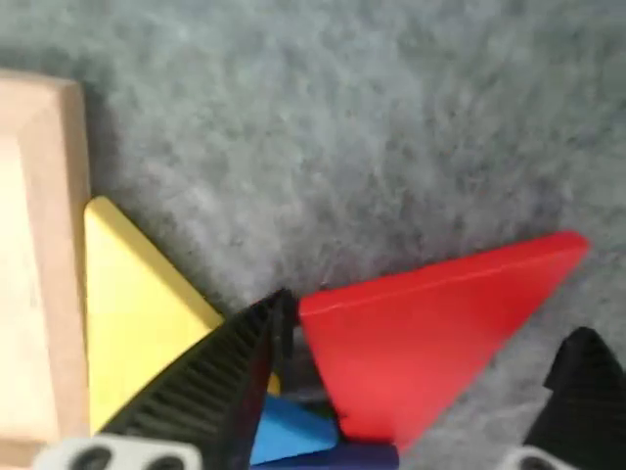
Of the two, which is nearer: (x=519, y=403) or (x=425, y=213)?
(x=425, y=213)

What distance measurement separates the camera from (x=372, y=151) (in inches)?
3.90

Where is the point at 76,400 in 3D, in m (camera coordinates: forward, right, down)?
(0.120, -0.062, 0.046)

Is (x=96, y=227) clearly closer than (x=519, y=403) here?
Yes

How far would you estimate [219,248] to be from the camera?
0.362ft

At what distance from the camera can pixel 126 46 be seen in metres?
0.09

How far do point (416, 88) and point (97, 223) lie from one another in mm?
74

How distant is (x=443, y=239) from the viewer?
0.354 feet

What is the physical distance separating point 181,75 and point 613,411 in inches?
4.19

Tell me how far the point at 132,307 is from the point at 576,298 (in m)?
0.11

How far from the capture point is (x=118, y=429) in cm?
7.9

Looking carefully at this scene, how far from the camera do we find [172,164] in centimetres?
10.1

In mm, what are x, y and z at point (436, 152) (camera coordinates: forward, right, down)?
(99, 29, -17)

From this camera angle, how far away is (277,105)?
0.10 metres

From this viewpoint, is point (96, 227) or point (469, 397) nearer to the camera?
point (96, 227)

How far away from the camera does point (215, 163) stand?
101 millimetres

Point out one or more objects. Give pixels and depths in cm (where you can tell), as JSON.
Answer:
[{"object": "yellow triangle", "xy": [132, 313], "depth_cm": 10.8}, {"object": "red triangle", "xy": [421, 343]}]

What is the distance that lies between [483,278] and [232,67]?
0.07 meters
